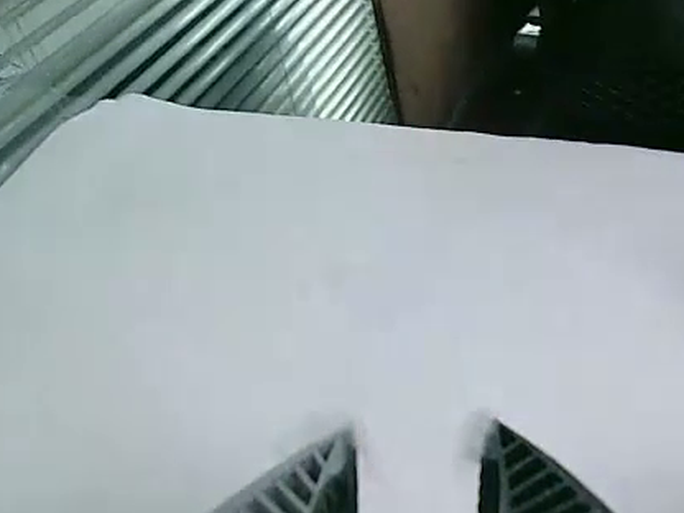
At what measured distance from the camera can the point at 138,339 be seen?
42.2 centimetres

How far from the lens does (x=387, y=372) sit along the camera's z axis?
37.4 cm

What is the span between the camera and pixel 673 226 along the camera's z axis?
416 mm

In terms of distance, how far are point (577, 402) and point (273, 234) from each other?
21.9 cm

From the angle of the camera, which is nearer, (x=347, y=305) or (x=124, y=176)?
(x=347, y=305)

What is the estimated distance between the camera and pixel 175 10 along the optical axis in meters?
0.806

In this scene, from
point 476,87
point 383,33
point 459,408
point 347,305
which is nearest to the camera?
point 459,408

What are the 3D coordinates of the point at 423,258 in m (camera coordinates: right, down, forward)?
(0.048, 0.001, 0.432)

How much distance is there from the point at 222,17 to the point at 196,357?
0.554 m

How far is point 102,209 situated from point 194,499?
0.824 feet

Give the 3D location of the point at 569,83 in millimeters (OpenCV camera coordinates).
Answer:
(250, -190, 813)

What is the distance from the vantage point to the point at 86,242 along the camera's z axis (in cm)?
49.8

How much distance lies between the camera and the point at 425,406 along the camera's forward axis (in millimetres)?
354

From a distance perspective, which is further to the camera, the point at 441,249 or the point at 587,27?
the point at 587,27

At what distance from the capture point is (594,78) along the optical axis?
79.3 centimetres

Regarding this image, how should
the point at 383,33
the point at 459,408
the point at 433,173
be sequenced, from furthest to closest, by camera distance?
1. the point at 383,33
2. the point at 433,173
3. the point at 459,408

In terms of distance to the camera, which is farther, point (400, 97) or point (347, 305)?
point (400, 97)

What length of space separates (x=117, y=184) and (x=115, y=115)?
0.098m

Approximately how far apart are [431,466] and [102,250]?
0.268 meters

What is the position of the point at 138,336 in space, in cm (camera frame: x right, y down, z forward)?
(-11.3, 4.5, 42.5)

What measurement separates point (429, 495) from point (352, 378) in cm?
7.8

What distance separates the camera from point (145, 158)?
562 millimetres

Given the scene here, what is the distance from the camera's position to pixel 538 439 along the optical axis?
32.9 centimetres
